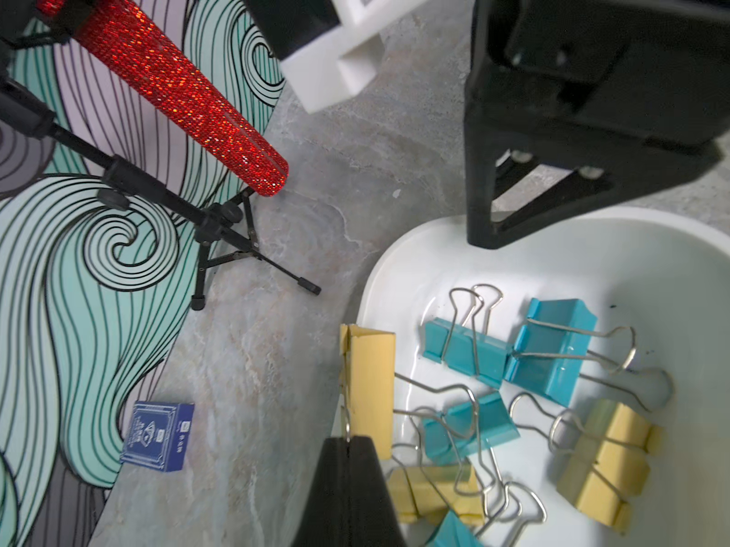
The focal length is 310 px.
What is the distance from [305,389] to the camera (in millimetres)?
266

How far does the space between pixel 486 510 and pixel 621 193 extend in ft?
0.55

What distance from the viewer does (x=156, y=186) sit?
0.25 meters

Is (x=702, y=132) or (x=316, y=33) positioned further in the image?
(x=316, y=33)

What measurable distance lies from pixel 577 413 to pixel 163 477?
38.3cm

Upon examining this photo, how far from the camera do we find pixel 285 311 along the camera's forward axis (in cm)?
31.0

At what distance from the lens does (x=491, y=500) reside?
17.8cm

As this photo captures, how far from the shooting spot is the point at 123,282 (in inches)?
14.28

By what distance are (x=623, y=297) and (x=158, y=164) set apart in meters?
0.48

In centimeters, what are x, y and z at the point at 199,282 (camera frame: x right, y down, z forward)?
(-19.5, 1.1, 34.7)

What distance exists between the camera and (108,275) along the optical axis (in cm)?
35.0

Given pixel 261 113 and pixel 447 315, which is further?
pixel 261 113

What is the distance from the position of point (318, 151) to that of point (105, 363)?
35.6 centimetres

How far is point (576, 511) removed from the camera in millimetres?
162

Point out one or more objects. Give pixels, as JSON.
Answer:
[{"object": "yellow binder clip", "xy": [369, 383]}]

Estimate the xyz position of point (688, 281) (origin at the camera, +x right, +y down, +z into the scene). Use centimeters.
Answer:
(13.6, 0.3, 13.8)

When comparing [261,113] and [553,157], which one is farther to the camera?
[261,113]

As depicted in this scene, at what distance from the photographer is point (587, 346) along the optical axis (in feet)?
0.58
